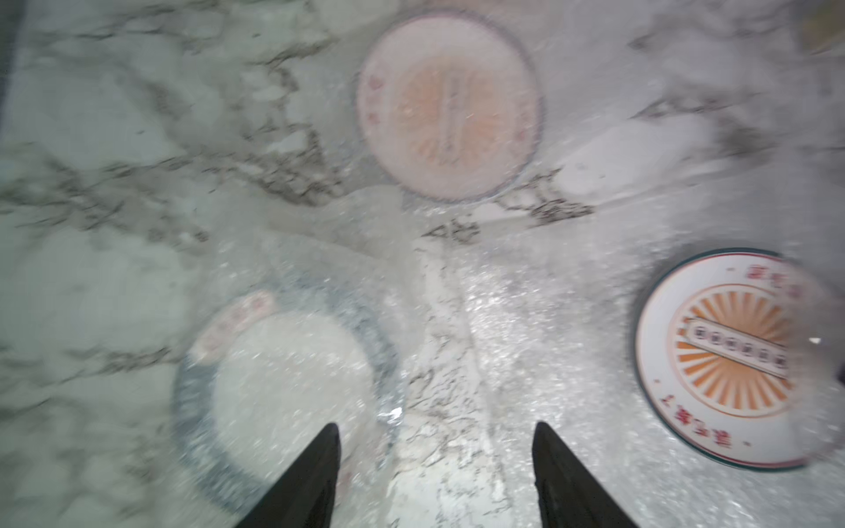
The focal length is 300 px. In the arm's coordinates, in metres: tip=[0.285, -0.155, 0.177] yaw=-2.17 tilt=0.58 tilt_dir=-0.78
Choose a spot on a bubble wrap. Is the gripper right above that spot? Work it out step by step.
Bubble wrap: pixel (552, 283)
Going straight down, the gripper lands at: (406, 346)
Error right in the image ≈ 0.136 m
Error up in the image ≈ 0.052 m
Image right, in the arm's axes = (cos(yaw), sin(yaw)) = (cos(-2.17), sin(-2.17)) = (-0.564, -0.826)
Image up, in the arm's axes = (-sin(yaw), cos(yaw)) = (0.826, -0.564)
Move = error right × image right + error up × image up = 0.136 × (-0.564, -0.826) + 0.052 × (0.826, -0.564) = (-0.034, -0.142) m
Target = tip + move = (0.285, -0.155) + (-0.034, -0.142) = (0.251, -0.297) m
Distance to move = √((-0.034)² + (-0.142)²) = 0.146 m
Lined up (within 0.02 m)? 0.146 ≥ 0.02, so no
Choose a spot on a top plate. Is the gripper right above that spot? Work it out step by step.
Top plate: pixel (450, 118)
Going straight down, the gripper lands at: (406, 346)
Error right in the image ≈ 0.041 m
Error up in the image ≈ 0.200 m
Image right, in the arm's axes = (cos(yaw), sin(yaw)) = (cos(-2.17), sin(-2.17)) = (-0.564, -0.826)
Image up, in the arm's axes = (-sin(yaw), cos(yaw)) = (0.826, -0.564)
Move = error right × image right + error up × image up = 0.041 × (-0.564, -0.826) + 0.200 × (0.826, -0.564) = (0.142, -0.147) m
Target = tip + move = (0.285, -0.155) + (0.142, -0.147) = (0.427, -0.302) m
Distance to move = √(0.142² + (-0.147)²) = 0.204 m
Lined up (within 0.02 m)? 0.204 ≥ 0.02, so no
